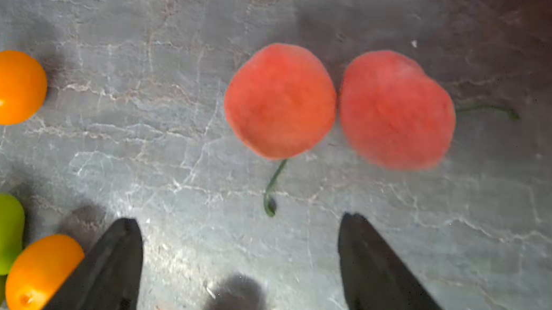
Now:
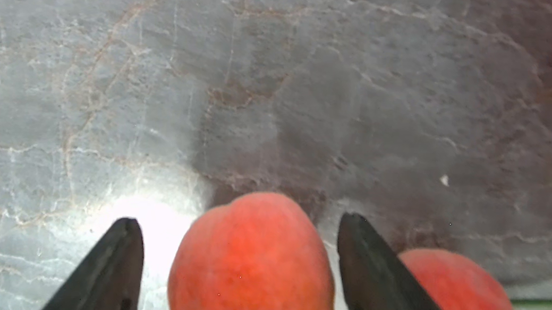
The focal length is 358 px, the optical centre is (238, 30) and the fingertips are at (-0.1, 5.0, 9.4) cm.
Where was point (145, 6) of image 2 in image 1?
out of view
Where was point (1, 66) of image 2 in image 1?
out of view
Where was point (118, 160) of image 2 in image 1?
[185, 48]
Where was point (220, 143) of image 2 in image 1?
[257, 30]
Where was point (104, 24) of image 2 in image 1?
out of view
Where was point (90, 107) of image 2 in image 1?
[166, 12]
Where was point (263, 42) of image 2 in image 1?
out of view
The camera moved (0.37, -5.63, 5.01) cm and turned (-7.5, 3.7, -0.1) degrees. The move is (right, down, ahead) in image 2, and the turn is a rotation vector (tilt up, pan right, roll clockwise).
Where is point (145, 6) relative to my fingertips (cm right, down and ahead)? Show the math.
Same point in image 1: out of view, so can't triangulate
Depth by eye ≈ 11.8 cm
Right of the camera = (x − centre x) × depth / focal length = (145 − 238) × 11.8 / 358 = -3.1 cm
Down from the camera = (y − centre y) × depth / focal length = (6 − 30) × 11.8 / 358 = -0.8 cm
From the fingertips = (right, down, depth) − fingertips = (-3.1, -0.8, 11.8) − (-0.1, 5.0, 9.4) = (-3.0, -5.8, 2.4) cm
Would the fingertips close on that exact spot? no
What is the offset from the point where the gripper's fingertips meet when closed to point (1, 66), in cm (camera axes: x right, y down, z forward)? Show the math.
Same point in image 1: out of view, so can't triangulate
Depth by eye ≈ 12.7 cm
Right of the camera = (x − centre x) × depth / focal length = (1 − 238) × 12.7 / 358 = -8.4 cm
Down from the camera = (y − centre y) × depth / focal length = (66 − 30) × 12.7 / 358 = 1.3 cm
From the fingertips = (right, down, depth) − fingertips = (-8.4, 1.3, 12.7) − (-0.1, 5.0, 9.4) = (-8.3, -3.7, 3.3) cm
Would the fingertips close on that exact spot? no
